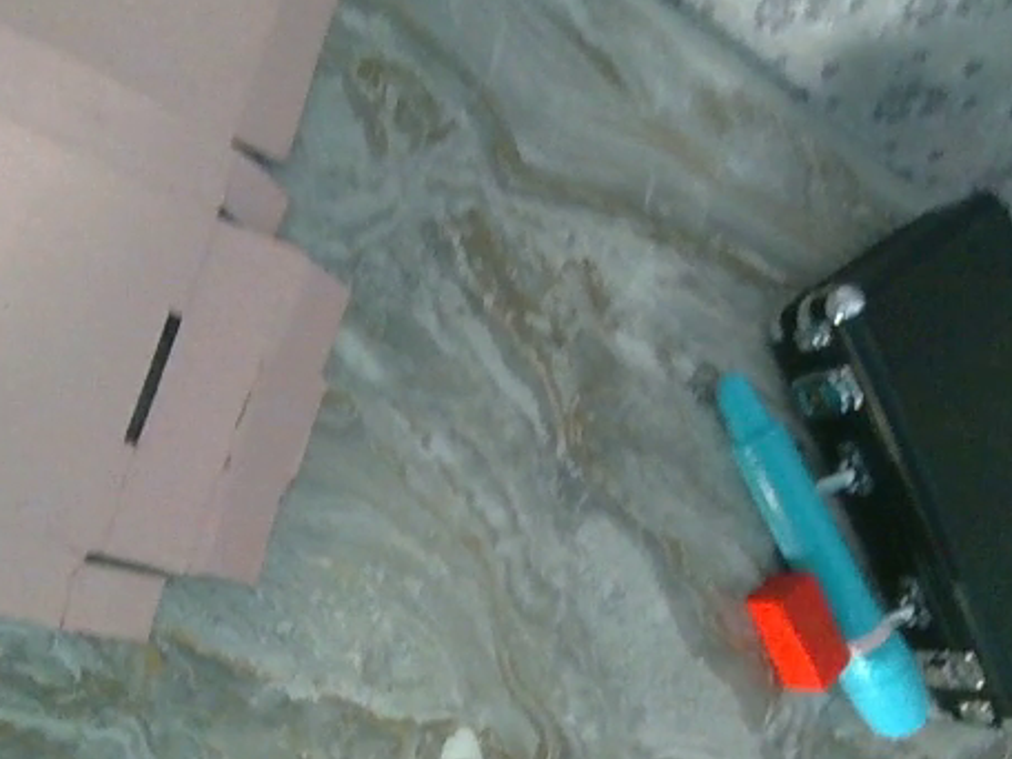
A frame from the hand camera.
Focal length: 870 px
- Facing the same way as the lens, would the black case at column 922, row 362 be off to your left or right?
= right
- When sorting by increasing size, is it an error if the small red block at column 797, row 629 comes later than the black case at column 922, row 362?
= yes
- Cutting the print down the middle and keeping only the left piece, would you still have most of the blue tube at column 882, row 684?
= no
